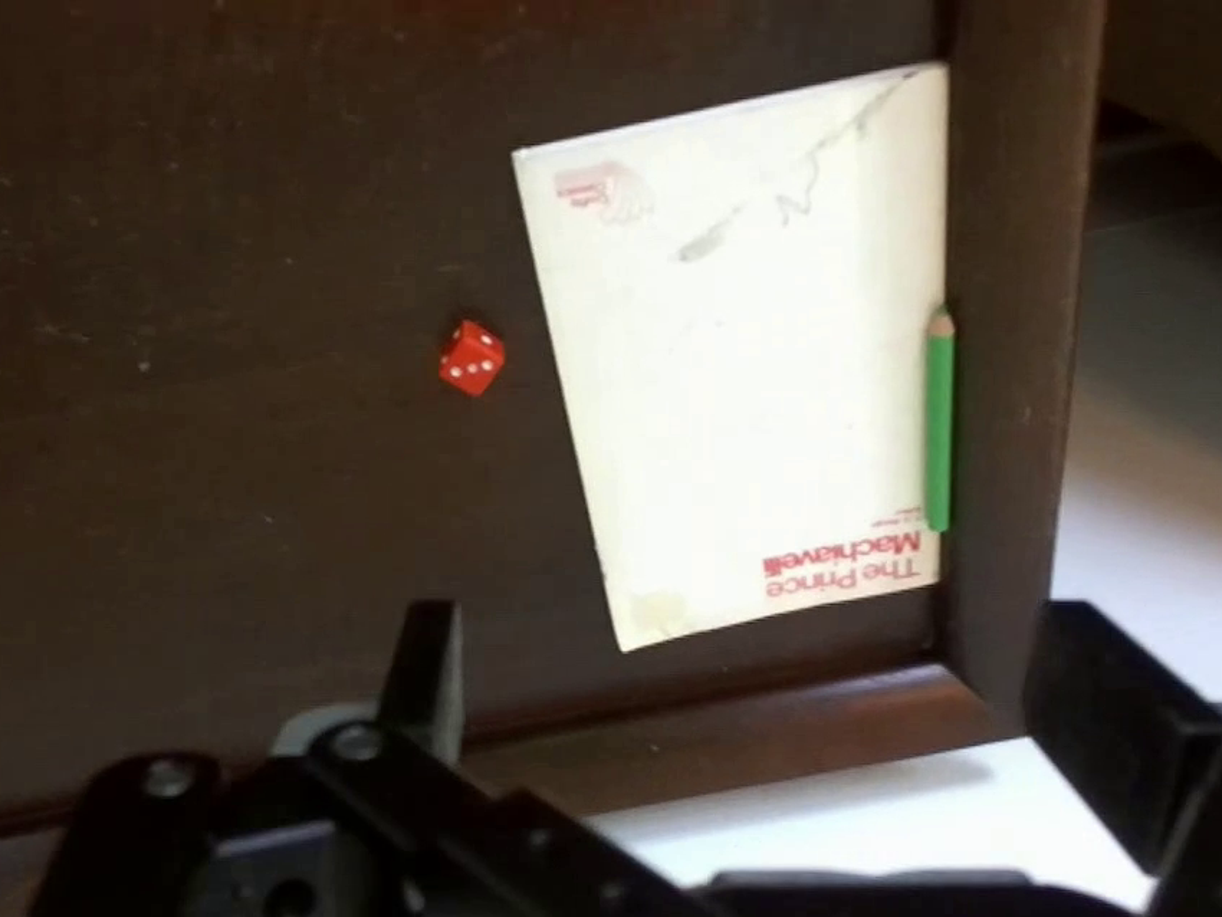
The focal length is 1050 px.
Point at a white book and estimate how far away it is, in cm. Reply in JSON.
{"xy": [738, 224], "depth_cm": 31.5}
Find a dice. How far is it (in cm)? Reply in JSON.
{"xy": [476, 349], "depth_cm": 33.6}
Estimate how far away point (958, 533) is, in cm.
37.6
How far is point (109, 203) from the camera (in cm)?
30.6
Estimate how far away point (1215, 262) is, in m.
0.723
